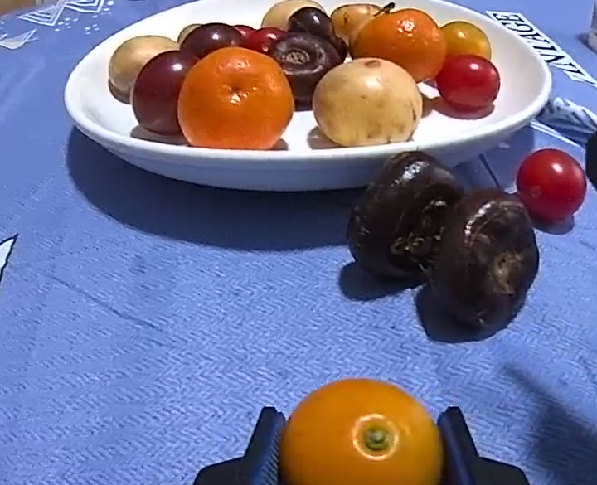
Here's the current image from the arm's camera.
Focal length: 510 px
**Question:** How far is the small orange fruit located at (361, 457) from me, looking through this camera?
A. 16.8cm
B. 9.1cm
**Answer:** B

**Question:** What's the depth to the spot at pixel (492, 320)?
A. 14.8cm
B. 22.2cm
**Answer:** A

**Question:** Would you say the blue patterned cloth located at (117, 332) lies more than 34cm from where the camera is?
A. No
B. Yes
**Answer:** A

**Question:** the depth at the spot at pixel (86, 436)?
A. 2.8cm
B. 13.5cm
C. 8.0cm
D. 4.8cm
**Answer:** B

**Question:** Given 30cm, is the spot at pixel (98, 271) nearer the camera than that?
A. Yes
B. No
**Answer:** A

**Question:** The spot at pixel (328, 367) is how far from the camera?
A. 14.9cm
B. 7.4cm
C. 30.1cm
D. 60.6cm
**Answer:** A

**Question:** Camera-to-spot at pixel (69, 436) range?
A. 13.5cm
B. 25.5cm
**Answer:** A

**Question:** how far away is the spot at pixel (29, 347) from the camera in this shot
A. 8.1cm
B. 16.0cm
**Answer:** B

